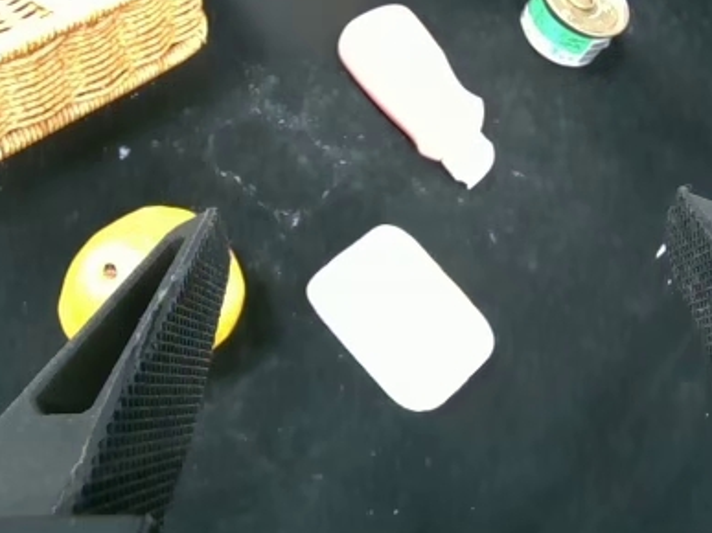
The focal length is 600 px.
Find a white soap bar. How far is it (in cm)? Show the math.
Position in the image: (392, 306)
Opposite edges: (344, 251), (462, 385)
Size in the image = sqrt((462 - 344)**2 + (385 - 251)**2) = 179 px
Actual size ~ 8.7 cm
Depth = focal length * actual size / size in the image = 600 * 8.7 / 179 = 29.2 cm
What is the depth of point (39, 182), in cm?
28.0
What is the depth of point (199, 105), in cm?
32.1
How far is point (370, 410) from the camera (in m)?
0.283
